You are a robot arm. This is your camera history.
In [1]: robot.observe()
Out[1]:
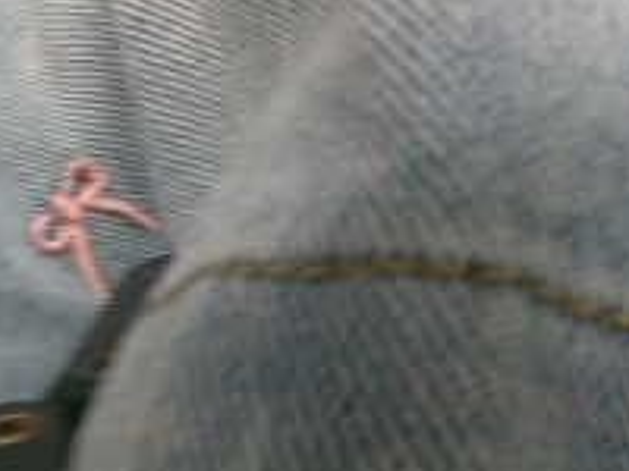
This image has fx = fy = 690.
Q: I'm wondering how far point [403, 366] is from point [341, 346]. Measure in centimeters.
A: 0.6 cm
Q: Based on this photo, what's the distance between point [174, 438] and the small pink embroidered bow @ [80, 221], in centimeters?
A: 5.7 cm
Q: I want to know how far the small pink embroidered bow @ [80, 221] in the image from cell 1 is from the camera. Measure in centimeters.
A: 11.0 cm
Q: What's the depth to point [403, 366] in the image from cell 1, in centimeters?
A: 6.0 cm
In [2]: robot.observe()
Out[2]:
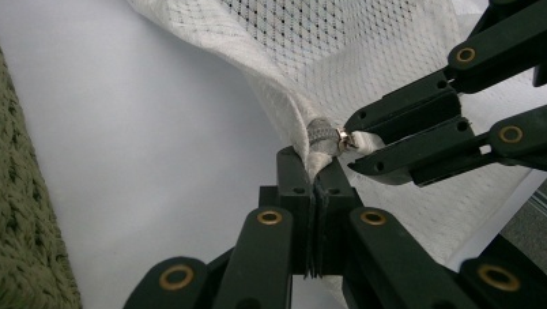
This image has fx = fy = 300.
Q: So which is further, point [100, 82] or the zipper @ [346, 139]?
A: point [100, 82]
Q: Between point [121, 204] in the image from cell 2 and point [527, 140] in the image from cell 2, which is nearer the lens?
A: point [527, 140] in the image from cell 2
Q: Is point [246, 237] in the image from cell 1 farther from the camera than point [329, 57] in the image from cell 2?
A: no
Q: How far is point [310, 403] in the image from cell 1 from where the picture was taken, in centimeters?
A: 6.1 cm
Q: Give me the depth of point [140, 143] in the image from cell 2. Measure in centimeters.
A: 16.7 cm
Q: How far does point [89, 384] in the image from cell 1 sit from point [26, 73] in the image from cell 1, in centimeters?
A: 5.8 cm
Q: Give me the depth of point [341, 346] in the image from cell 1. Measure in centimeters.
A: 6.1 cm
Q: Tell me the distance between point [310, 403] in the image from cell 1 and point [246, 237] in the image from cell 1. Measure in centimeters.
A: 1.7 cm
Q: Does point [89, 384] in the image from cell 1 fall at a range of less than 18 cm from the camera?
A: yes
